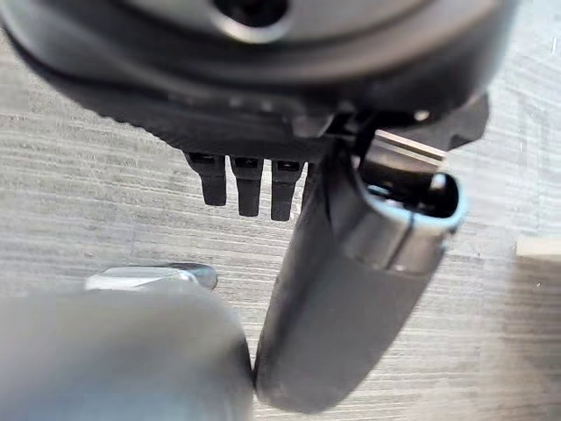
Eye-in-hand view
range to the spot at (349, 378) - 8.0 centimetres
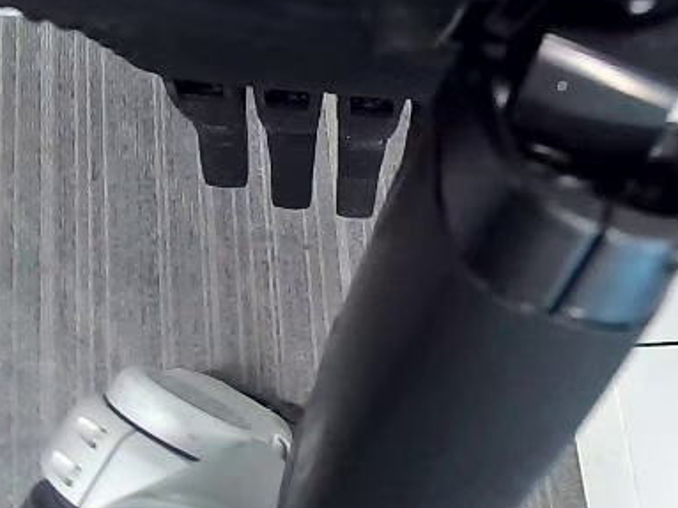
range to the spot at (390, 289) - 6.2 centimetres
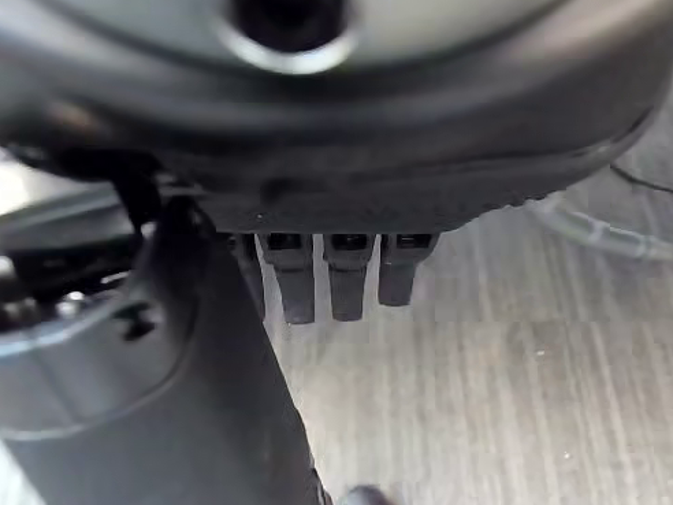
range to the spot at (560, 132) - 6.2 centimetres
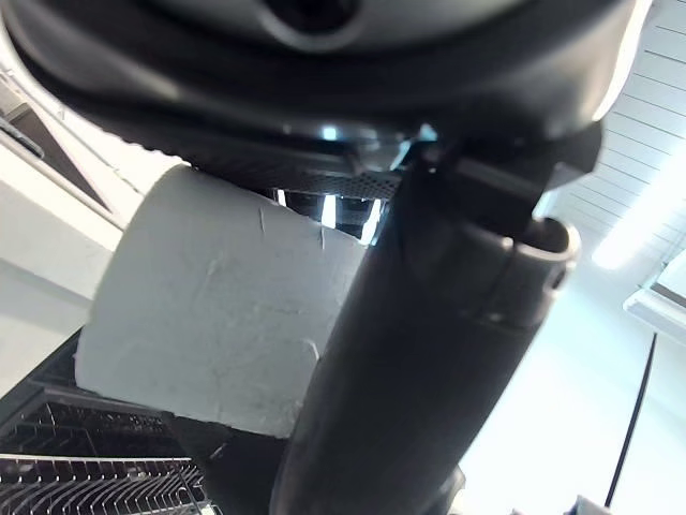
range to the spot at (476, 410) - 6.3 centimetres
